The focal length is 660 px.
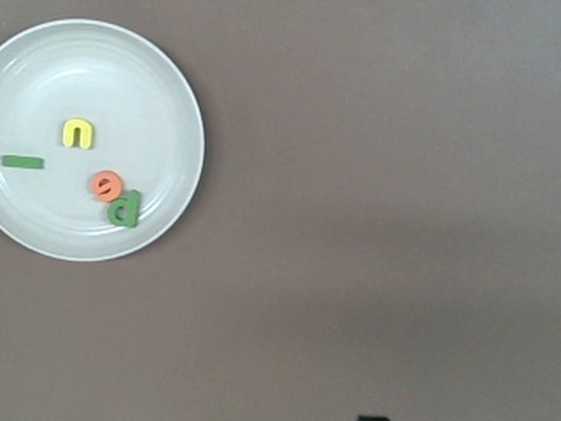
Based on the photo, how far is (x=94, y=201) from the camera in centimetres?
55.3

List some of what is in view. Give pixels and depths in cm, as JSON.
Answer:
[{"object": "beige plate", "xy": [28, 86], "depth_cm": 51.9}]

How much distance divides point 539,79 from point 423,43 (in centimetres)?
10.9

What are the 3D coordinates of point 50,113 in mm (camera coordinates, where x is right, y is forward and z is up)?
(-191, 528, 81)

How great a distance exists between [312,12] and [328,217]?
0.18 metres

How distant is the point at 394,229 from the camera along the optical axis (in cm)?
60.4

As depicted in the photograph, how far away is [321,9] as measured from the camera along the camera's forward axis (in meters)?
0.55

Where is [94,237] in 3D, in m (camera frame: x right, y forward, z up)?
(-0.160, 0.557, -0.023)

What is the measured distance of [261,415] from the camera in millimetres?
631

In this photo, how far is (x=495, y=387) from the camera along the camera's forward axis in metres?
0.66

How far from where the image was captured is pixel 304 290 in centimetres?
60.6

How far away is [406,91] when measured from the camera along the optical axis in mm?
575

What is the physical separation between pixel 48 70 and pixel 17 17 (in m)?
0.05

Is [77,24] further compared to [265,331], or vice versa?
[265,331]

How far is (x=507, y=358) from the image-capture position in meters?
0.65

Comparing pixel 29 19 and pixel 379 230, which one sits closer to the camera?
pixel 29 19

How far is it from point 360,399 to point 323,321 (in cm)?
9.0

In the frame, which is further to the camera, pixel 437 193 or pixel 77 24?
pixel 437 193
